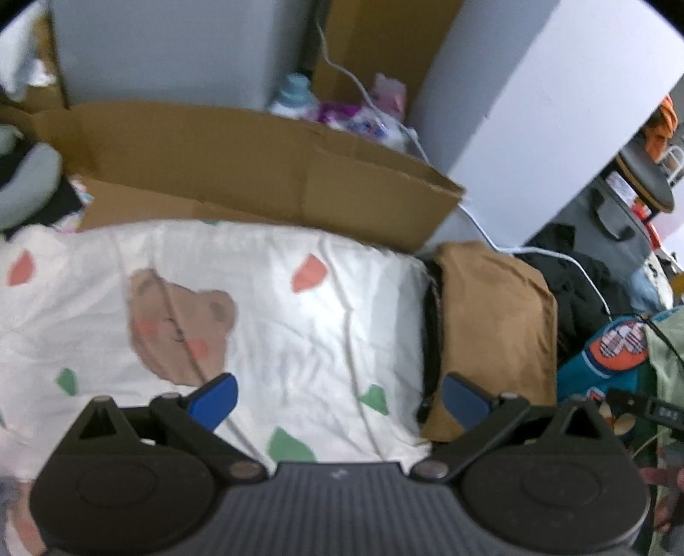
Can you tell how far the brown garment @ [496, 325] is from the camera (cm)? roughly 44.6 cm
what is distance of the white bedsheet @ [265, 317] to the camera
Answer in cm. roughly 48.9 cm
How much distance lies between the point at [375, 87] and the white bedsheet @ [265, 317], point to point (cm)? roughly 53.4 cm
Of the point at [375, 87] and the point at [324, 401], which has the smaller depth? the point at [324, 401]
Say the depth of the point at [302, 467]. Answer in cm. roughly 6.0 cm
Which is closer to the camera if you compare the flattened cardboard box @ [240, 171] and the point at [470, 376]? the point at [470, 376]
